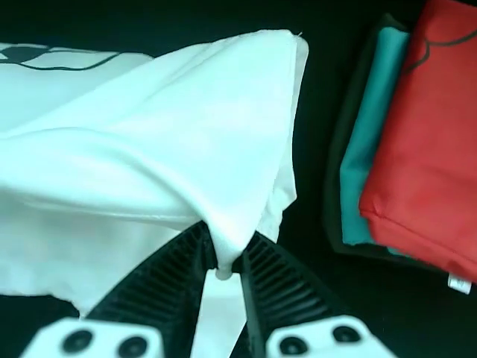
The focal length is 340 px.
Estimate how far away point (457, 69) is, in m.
0.196
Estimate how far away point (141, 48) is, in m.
0.242
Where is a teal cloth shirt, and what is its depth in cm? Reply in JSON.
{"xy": [390, 52], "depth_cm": 21.5}
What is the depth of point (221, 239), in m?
0.122
